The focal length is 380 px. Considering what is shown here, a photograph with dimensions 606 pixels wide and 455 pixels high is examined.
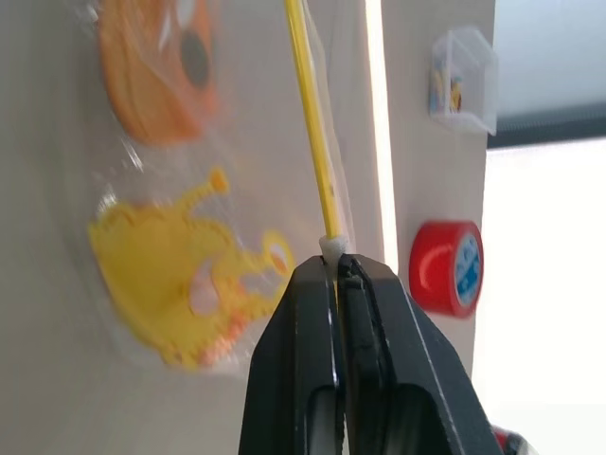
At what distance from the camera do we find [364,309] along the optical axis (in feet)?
0.227

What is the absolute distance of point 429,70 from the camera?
449mm

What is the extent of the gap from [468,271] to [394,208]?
0.131m

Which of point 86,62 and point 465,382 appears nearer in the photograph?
point 465,382

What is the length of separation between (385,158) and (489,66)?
238mm

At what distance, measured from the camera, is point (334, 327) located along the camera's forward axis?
0.067 metres

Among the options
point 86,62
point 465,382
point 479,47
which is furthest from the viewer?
point 479,47

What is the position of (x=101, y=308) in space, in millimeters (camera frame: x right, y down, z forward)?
(-89, 37, 171)

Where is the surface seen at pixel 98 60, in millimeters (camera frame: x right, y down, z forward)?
(-86, -73, 160)

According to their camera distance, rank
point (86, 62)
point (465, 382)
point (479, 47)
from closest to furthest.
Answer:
point (465, 382) → point (86, 62) → point (479, 47)

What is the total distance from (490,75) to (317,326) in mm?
535

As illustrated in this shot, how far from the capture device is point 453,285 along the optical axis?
1.357ft

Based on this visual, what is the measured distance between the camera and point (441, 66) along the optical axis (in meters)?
0.444

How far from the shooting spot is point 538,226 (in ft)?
2.505

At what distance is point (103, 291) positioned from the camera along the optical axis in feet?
0.561

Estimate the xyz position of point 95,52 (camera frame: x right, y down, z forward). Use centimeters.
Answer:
(-8.6, -7.6, 15.9)

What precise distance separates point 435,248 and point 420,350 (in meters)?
0.378

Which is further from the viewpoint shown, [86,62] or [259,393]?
[86,62]

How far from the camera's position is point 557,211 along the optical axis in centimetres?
74.9

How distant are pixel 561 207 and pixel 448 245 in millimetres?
507

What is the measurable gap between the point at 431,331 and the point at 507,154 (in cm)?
89.4

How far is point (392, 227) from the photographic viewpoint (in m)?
0.394
